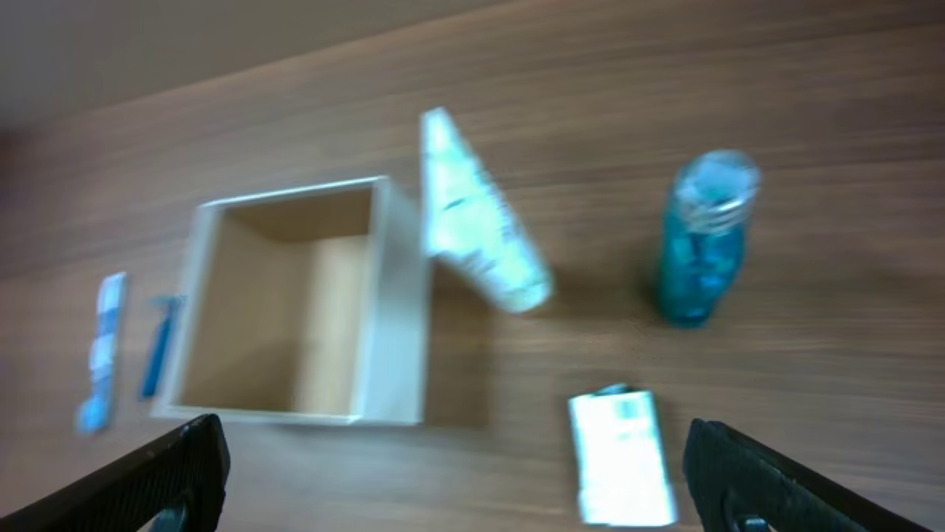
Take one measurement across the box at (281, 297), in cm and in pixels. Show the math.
Actual size ≈ 21.0 cm
Edge pixels: (185, 294), (427, 304)
Size in the image = √((427 - 185)² + (304 - 294)²) = 242 px
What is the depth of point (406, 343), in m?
0.39
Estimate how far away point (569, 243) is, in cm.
41.8
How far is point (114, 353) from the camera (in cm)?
55.6
